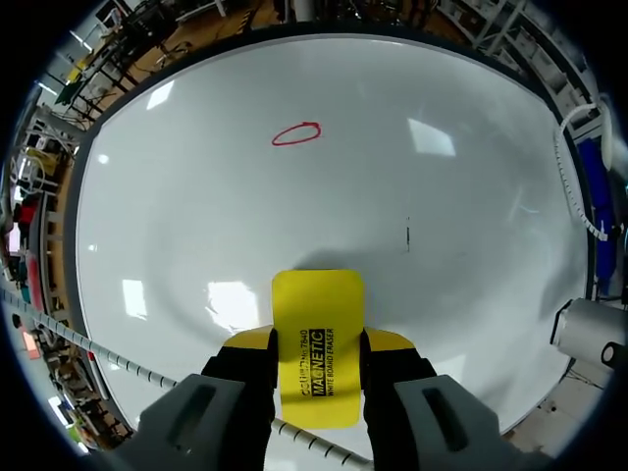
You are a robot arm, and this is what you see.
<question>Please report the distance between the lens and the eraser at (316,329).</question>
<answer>0.095 metres</answer>
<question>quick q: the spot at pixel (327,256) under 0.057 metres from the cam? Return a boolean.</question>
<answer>False</answer>
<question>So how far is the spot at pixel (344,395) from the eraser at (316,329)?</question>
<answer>0.042 metres</answer>
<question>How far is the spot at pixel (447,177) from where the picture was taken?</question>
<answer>0.134 metres</answer>
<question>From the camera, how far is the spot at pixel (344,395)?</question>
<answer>0.086 metres</answer>
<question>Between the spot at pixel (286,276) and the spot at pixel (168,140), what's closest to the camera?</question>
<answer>The spot at pixel (286,276)</answer>
